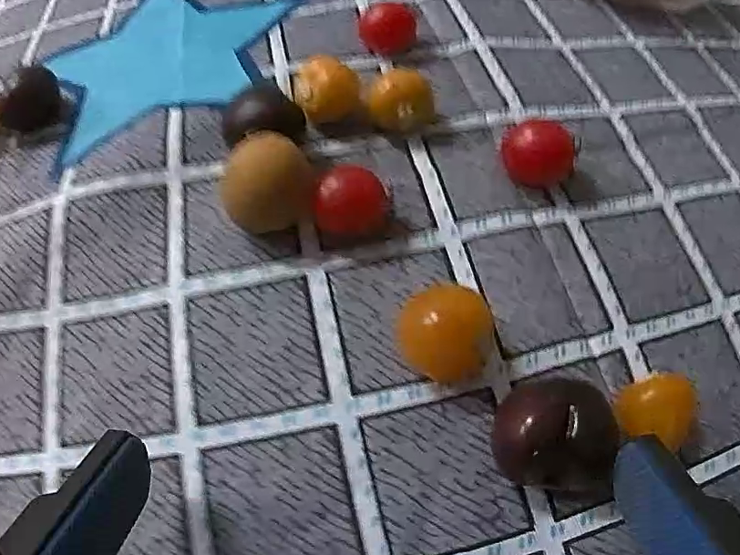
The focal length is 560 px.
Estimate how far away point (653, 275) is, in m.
0.154
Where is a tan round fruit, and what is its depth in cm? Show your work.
Pixel: (270, 176)
Opposite edges: (252, 233), (284, 137)
Apparent span = √((284 − 252)² + (233 − 137)²) = 101 px
Real span ≈ 2.8 cm
Depth = focal length × real span ÷ apparent span = 560 × 2.8 ÷ 101 = 15.5 cm
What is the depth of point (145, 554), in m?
0.112
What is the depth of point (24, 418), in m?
0.127
